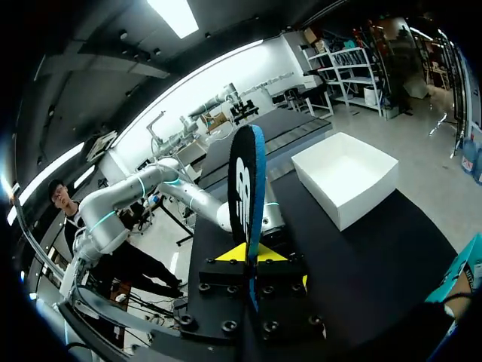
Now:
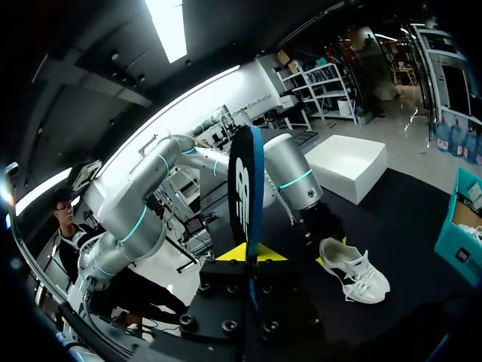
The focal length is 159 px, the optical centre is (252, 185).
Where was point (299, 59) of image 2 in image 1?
[326, 39]
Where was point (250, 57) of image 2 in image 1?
[275, 32]
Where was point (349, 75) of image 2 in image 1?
[378, 64]
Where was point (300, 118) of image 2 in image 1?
[322, 100]
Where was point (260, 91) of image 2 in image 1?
[283, 68]
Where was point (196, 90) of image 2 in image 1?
[216, 62]
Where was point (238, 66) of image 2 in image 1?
[261, 41]
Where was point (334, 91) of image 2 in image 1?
[361, 78]
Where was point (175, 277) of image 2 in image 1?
[174, 249]
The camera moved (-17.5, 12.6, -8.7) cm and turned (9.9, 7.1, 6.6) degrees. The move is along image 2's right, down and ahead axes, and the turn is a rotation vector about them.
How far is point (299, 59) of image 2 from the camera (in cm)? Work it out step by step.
Same point in image 1: (326, 39)
Lens distortion: too large to triangulate
Depth ≈ 278.3 cm
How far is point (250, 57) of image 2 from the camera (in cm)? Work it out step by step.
Same point in image 1: (275, 32)
Lens distortion: too large to triangulate
Depth ≈ 371.9 cm
